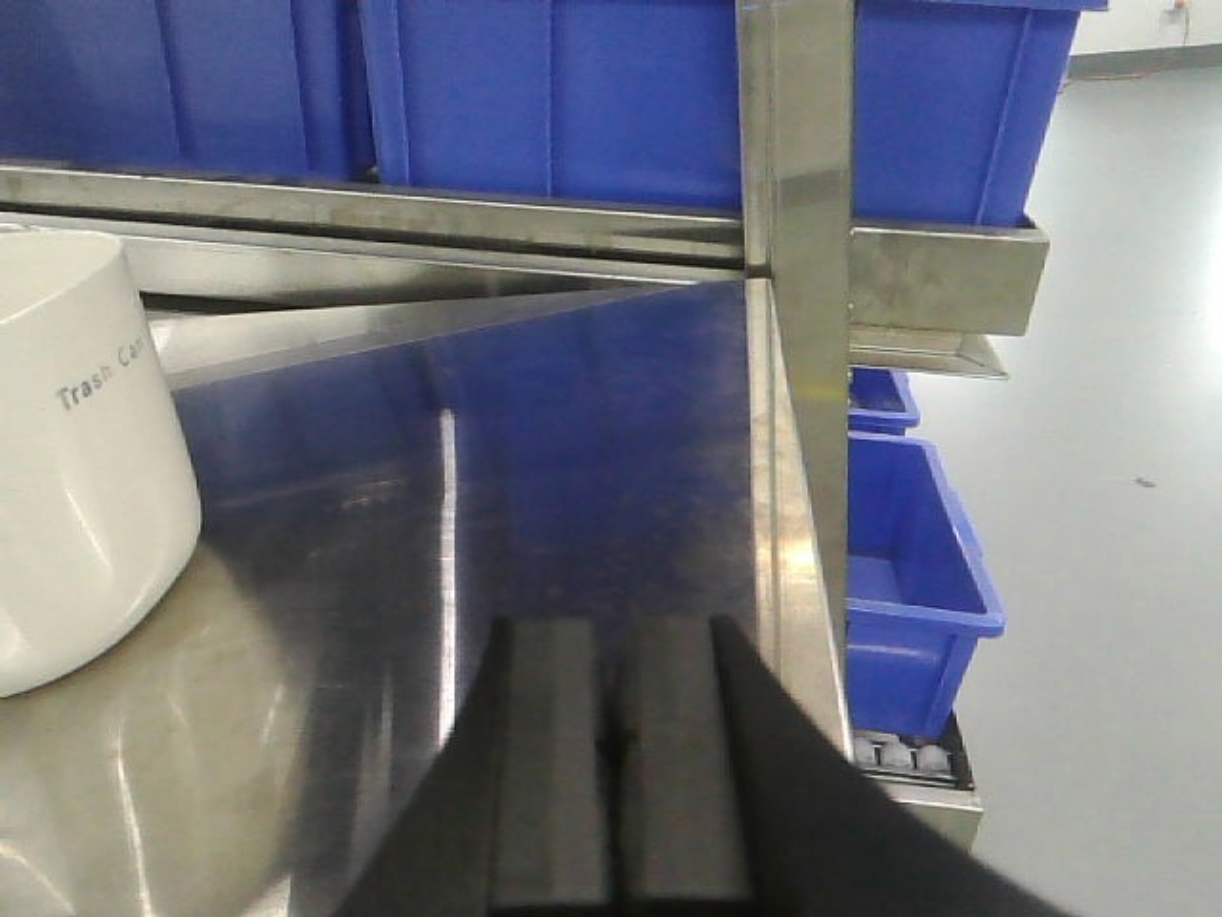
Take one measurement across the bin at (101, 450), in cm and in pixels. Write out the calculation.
Actual size ≈ 14.6 cm
Endpoints: (101, 234), (101, 654)
Size in the image = 654 - 234 = 420 px
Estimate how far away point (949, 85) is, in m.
0.561
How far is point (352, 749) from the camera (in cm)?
25.5
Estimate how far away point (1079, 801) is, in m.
1.198
